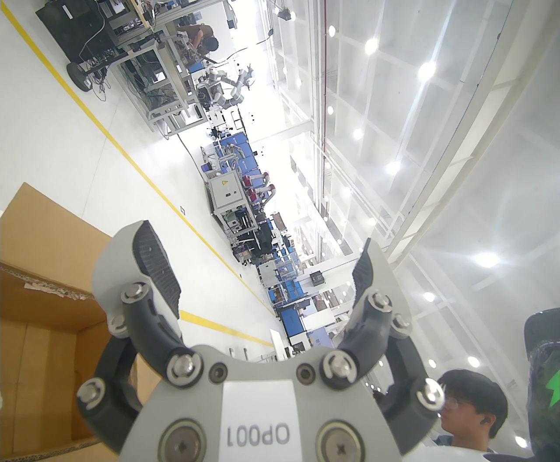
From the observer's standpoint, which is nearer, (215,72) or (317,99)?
(215,72)

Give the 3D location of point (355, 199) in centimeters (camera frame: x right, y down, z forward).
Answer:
(364.4, -117.8, 852.4)

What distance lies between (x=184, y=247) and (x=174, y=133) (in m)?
2.247

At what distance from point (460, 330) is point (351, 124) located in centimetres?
855.3

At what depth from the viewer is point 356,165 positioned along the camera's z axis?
8.001 meters

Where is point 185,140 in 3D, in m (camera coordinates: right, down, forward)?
(-1.931, -2.094, 4.941)

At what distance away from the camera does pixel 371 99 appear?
648.9cm

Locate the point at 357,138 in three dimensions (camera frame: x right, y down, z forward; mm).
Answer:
(3420, -3342, 7703)

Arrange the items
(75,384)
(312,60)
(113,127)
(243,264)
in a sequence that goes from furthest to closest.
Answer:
(312,60) > (243,264) > (113,127) > (75,384)

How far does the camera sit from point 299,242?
9.286m

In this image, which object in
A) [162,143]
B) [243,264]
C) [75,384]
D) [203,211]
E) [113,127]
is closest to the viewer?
[75,384]

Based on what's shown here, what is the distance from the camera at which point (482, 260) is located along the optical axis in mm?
5828

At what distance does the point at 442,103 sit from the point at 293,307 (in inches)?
293.43

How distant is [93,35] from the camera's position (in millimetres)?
1637

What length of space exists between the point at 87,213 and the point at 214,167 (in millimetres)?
5185

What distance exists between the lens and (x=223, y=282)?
384.8 cm

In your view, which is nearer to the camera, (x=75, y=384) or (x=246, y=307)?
(x=75, y=384)

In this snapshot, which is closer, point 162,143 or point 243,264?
point 162,143

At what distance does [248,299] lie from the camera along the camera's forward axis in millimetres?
5208

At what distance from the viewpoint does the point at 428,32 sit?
4085 mm

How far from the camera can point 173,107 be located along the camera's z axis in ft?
10.860

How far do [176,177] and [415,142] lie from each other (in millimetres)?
6441

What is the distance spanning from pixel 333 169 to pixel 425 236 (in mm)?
4319
